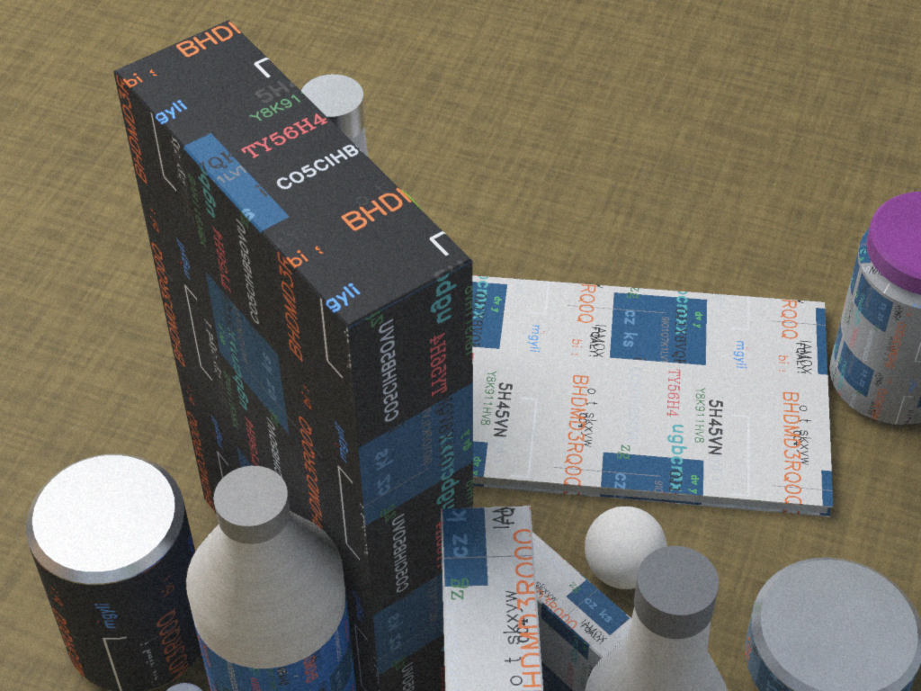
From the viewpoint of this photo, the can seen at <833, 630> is 32.8 inches away.
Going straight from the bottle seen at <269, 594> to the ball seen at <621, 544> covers 8.9 inches.
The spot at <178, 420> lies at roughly 38.0 inches from the camera.
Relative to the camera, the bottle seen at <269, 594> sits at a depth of 27.7 inches.
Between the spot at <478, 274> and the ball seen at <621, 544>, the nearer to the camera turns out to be the ball seen at <621, 544>.
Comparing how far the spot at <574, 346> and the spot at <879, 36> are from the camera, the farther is the spot at <879, 36>.
